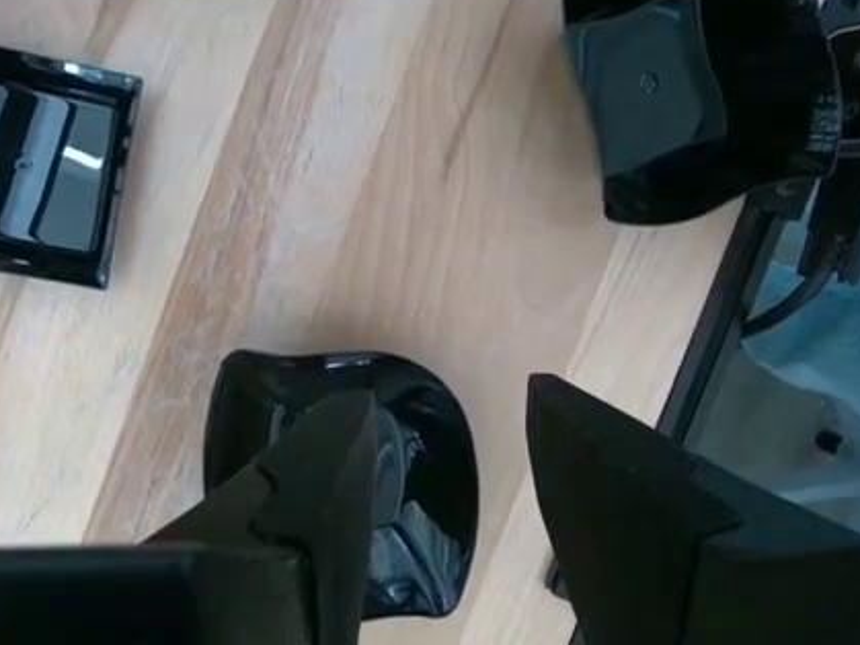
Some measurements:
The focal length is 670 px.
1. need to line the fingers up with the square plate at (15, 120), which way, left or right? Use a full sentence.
To center on the square plate at (15, 120), the arm must translate left.
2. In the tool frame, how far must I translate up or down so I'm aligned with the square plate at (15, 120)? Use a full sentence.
The up/down move of the end effector in its own frame that lines it up with the square plate at (15, 120) is 3.4 cm up.
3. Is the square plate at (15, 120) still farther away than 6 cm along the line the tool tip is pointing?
yes
